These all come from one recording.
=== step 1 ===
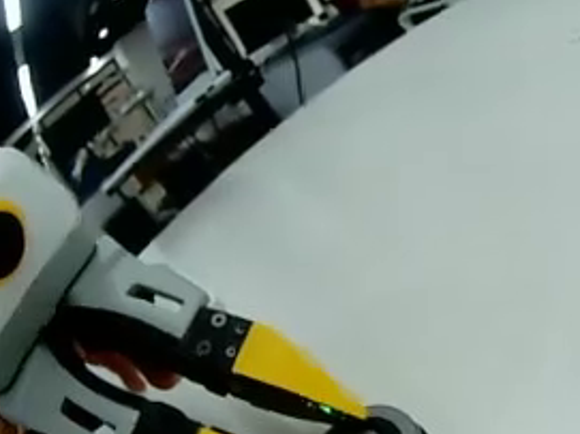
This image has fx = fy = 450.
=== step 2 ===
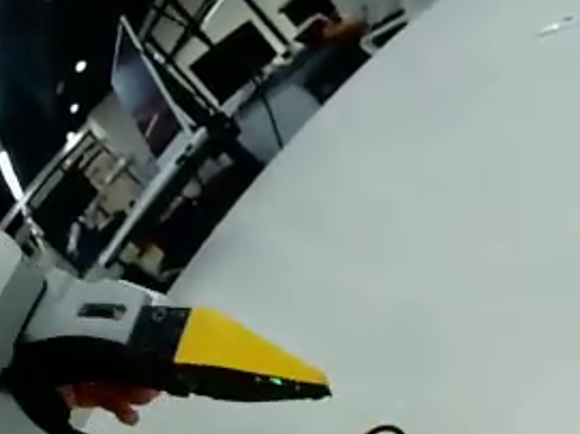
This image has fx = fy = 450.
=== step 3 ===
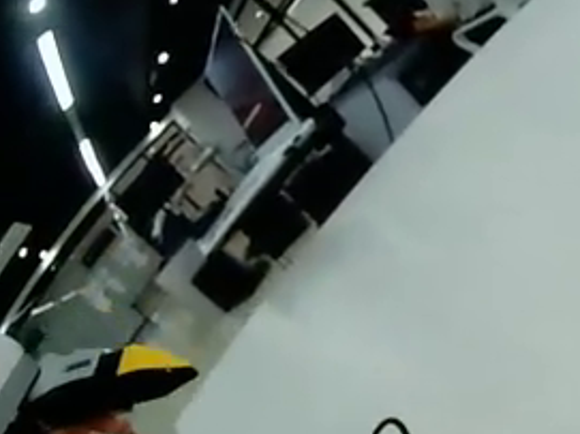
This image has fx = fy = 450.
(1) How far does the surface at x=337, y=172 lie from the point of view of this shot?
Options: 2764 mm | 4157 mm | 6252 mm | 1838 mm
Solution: 2764 mm
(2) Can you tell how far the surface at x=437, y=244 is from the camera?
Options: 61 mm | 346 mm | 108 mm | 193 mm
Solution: 346 mm
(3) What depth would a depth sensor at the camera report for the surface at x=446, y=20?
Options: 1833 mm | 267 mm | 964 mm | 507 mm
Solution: 1833 mm
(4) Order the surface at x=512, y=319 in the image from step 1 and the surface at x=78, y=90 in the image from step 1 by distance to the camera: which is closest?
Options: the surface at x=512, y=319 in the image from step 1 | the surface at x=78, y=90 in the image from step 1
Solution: the surface at x=512, y=319 in the image from step 1
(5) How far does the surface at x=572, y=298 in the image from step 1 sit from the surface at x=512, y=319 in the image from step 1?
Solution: 25 mm
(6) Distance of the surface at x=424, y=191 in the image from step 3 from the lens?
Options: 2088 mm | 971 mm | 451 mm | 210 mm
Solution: 451 mm
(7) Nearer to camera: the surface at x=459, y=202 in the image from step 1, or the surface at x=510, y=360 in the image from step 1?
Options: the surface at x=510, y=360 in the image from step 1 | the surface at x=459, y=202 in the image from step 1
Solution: the surface at x=510, y=360 in the image from step 1
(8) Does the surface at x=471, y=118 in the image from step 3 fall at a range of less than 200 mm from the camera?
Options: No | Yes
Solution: No
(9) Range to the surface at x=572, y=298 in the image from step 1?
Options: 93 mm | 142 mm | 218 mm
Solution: 142 mm
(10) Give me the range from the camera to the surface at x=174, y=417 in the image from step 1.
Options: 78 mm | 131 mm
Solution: 131 mm
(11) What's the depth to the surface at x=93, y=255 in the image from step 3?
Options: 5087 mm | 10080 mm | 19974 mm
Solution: 5087 mm
